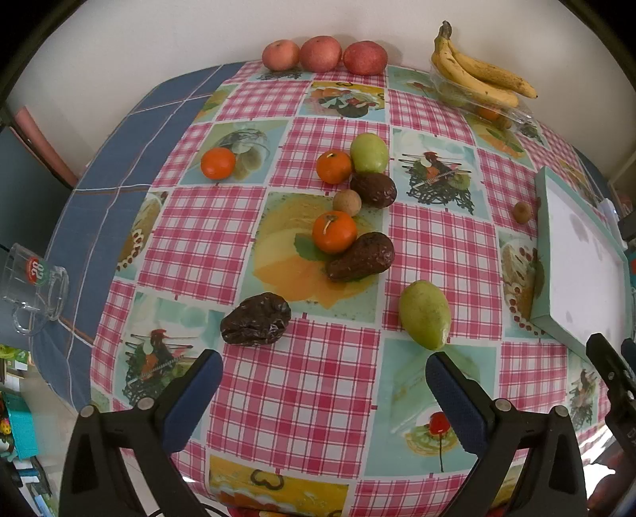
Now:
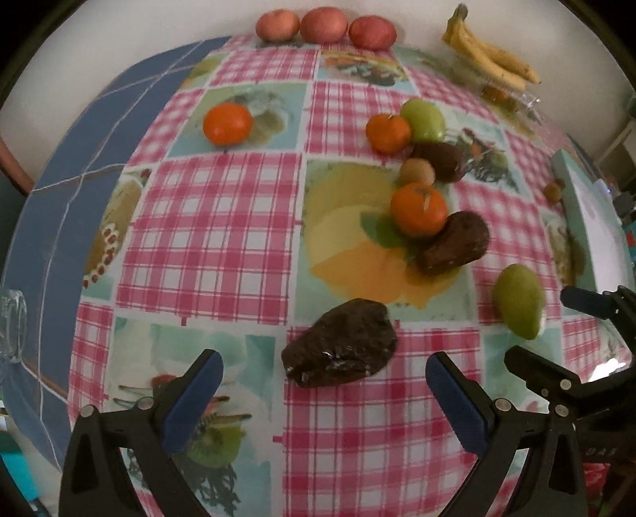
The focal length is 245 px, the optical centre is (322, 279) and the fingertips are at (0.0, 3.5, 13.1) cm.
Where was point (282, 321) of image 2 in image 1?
[230, 303]
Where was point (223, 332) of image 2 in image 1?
[196, 306]
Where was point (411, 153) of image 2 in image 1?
[350, 183]
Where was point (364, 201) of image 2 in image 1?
[301, 225]
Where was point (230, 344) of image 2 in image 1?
[199, 314]
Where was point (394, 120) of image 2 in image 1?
[335, 156]
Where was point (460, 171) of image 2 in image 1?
[386, 198]
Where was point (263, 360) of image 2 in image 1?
[216, 326]
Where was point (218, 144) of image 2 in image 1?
[212, 179]
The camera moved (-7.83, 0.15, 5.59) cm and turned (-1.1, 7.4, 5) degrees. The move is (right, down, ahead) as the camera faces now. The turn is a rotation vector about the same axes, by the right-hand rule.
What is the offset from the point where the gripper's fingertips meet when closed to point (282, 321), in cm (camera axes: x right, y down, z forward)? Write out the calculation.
In image 1: (230, 303)
Lens distortion: too large to triangulate
Depth by eye ≈ 12.8 cm
Right of the camera = (x - centre x) × depth / focal length = (282 - 322) × 12.8 / 245 = -2.1 cm
Down from the camera = (y - centre y) × depth / focal length = (321 - 279) × 12.8 / 245 = 2.2 cm
Offset = (right, down, depth) - fingertips = (-2.1, 2.2, 12.8) - (0.0, 3.5, 13.1) = (-2.1, -1.3, -0.3) cm
Between the fingers? maybe
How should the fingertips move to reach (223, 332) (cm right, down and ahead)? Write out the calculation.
In image 1: (196, 306)
Lens distortion: too large to triangulate
Depth by eye ≈ 12.3 cm
Right of the camera ≈ -5.4 cm
Down from the camera ≈ 2.8 cm
Offset = (right, down, depth) - fingertips = (-5.4, 2.8, 12.3) - (0.0, 3.5, 13.1) = (-5.4, -0.7, -0.8) cm
Between the fingers? no
